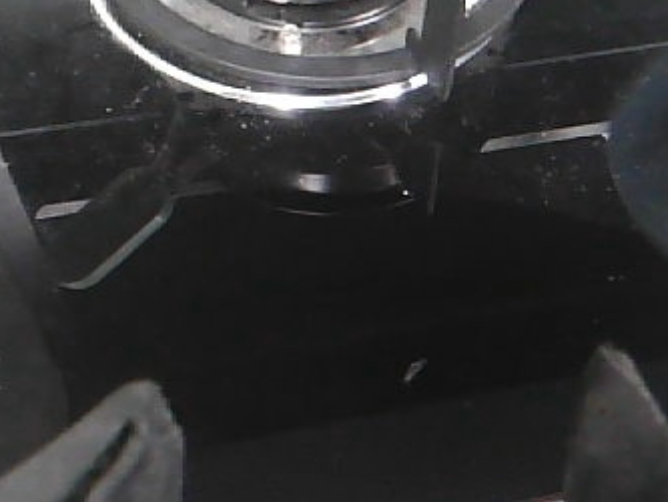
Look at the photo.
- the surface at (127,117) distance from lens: 14 in.
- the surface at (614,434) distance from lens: 4 in.
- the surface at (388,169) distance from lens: 14 in.
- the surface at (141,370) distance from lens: 12 in.
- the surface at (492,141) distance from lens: 14 in.
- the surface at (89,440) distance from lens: 4 in.
